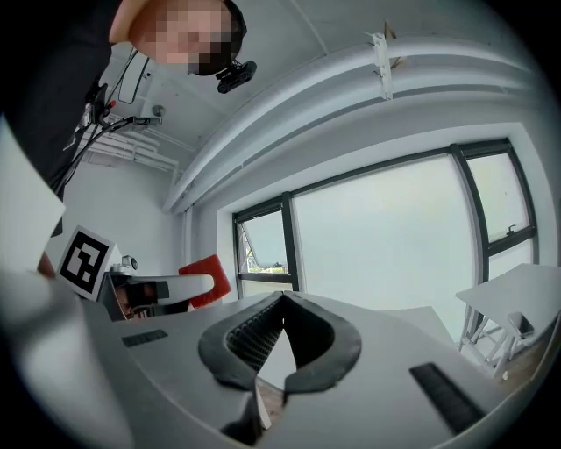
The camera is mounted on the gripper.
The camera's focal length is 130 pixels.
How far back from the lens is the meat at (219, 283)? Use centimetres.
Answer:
approx. 16.6 cm
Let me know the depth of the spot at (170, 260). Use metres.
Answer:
approx. 1.747 m
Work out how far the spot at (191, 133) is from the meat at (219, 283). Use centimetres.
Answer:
approx. 271.0 cm
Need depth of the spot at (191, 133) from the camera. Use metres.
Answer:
approx. 1.744 m
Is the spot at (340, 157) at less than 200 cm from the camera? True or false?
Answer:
true
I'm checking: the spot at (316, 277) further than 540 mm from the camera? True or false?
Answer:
true
